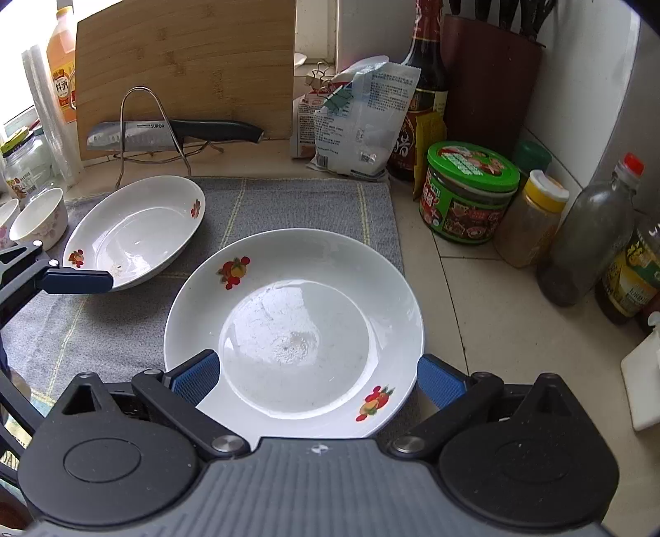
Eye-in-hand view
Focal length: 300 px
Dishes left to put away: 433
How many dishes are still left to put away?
There are 433 dishes left to put away.
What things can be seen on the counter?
White dishes, a grey cloth, a knife, a cutting board, a wire stand, jars, bottles and a white packet
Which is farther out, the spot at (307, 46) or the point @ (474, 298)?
the spot at (307, 46)
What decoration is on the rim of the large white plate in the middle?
Small red and orange fruit or flower motifs
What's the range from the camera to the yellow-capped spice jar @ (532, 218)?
246 mm
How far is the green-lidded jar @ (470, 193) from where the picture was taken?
256 mm
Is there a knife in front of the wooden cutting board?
Yes, there is.
